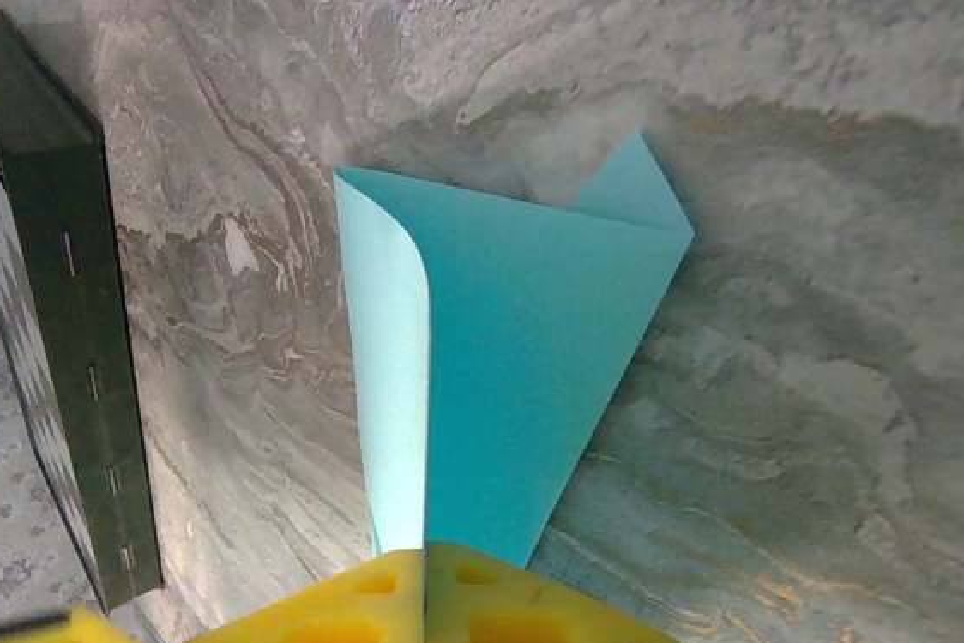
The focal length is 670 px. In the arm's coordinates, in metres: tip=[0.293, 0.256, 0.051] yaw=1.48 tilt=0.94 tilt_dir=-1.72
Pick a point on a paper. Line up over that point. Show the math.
Paper: pixel (501, 312)
Where the gripper would land: (590, 488)
Error right in the image ~ -0.013 m
Error up in the image ~ 0.030 m
Image right, in the arm's axes = (cos(yaw), sin(yaw)) = (cos(1.48), sin(1.48)) = (0.091, 0.996)
Image up, in the arm's axes = (-sin(yaw), cos(yaw)) = (-0.996, 0.091)
Move = error right * image right + error up * image up = -0.013 * (0.091, 0.996) + 0.030 * (-0.996, 0.091) = (-0.031, -0.010) m
Target = tip + move = (0.293, 0.256) + (-0.031, -0.010) = (0.262, 0.246) m
Distance to move = sqrt((-0.031)**2 + (-0.010)**2) = 0.033 m
Lined up already (within 0.02 m)? 0.033 >= 0.02, so no
